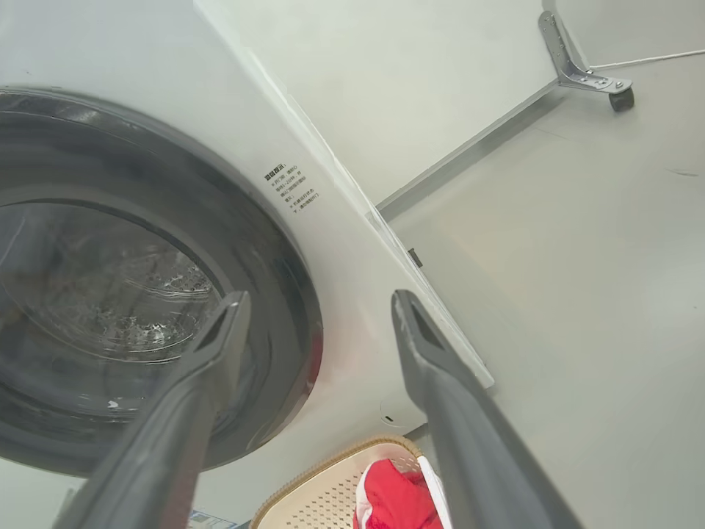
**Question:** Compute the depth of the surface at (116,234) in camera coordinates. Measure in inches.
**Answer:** approximately 14.0 inches

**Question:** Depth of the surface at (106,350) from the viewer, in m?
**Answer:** approximately 0.440 meters

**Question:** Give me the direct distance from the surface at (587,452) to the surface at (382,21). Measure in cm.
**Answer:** approximately 93.8 centimeters

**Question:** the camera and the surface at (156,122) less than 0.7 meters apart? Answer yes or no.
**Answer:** yes

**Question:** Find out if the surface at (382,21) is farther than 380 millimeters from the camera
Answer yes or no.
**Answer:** yes

